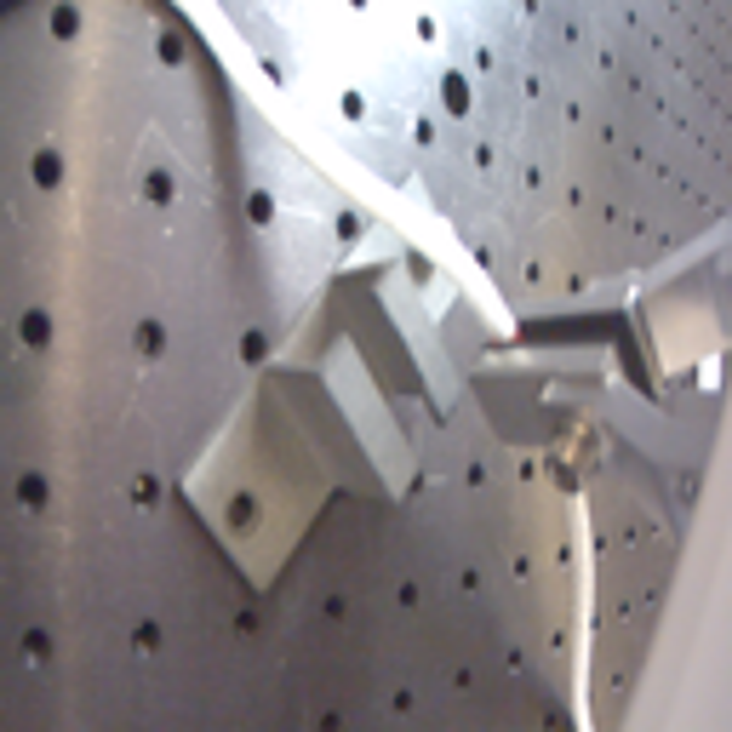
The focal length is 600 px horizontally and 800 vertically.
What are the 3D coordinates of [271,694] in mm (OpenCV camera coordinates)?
(-24, 59, 137)

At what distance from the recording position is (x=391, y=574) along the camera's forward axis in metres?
0.158

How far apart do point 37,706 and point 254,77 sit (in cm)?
11.0

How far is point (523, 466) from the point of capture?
0.197m

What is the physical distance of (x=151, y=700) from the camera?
119 mm

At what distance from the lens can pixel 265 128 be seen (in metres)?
0.134

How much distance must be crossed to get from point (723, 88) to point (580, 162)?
0.179 metres

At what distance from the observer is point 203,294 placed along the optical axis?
12.6cm

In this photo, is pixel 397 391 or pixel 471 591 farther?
pixel 471 591

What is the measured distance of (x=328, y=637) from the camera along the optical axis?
146 millimetres

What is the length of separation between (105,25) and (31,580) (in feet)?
0.286

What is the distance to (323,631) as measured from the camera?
0.145 m

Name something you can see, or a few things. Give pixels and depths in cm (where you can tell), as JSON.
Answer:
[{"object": "cable", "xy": [288, 128]}, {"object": "fixture", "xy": [357, 386], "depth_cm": 11.8}]

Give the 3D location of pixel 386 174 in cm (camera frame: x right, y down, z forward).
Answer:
(0.4, -3.9, 15.5)

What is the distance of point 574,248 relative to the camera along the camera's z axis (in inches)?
8.05

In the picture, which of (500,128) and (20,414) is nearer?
(20,414)

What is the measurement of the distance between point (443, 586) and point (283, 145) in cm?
10.1

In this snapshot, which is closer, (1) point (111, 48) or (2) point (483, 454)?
(1) point (111, 48)
